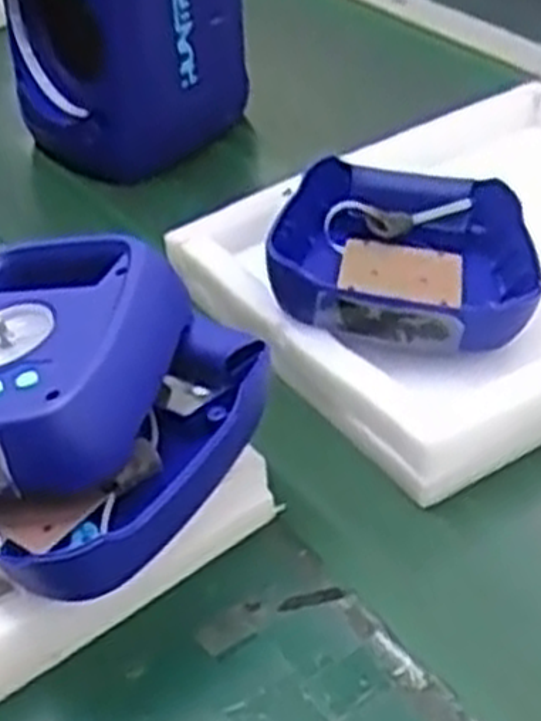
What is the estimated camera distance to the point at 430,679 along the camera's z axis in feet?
1.634

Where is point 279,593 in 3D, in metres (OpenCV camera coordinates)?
(0.004, 0.118, 0.540)

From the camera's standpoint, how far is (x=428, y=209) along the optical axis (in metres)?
0.755

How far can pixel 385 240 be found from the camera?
2.374 ft

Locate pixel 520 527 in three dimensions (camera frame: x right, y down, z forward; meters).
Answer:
(0.136, 0.091, 0.589)

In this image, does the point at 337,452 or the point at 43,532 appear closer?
the point at 43,532

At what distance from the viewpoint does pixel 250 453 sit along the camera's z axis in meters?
0.556

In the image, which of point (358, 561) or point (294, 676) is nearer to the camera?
point (294, 676)

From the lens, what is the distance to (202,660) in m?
0.512

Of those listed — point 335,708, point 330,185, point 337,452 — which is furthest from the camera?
point 330,185

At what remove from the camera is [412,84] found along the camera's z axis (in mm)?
1342

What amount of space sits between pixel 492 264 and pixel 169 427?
286 mm

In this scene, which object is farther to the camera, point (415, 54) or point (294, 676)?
point (415, 54)

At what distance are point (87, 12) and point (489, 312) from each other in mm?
424

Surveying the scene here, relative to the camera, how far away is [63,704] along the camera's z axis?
0.503m

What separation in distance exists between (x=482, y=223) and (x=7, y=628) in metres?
0.435

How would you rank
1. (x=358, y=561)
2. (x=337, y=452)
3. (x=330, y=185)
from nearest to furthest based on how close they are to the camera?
(x=358, y=561)
(x=337, y=452)
(x=330, y=185)

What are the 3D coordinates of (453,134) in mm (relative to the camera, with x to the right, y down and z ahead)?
(147, -181, 893)

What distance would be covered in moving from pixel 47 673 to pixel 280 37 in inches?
35.86

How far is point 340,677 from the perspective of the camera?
502 mm

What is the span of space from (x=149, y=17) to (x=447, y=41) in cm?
56.6

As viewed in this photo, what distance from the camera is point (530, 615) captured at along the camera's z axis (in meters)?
0.536

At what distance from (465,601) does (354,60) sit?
90.5 cm
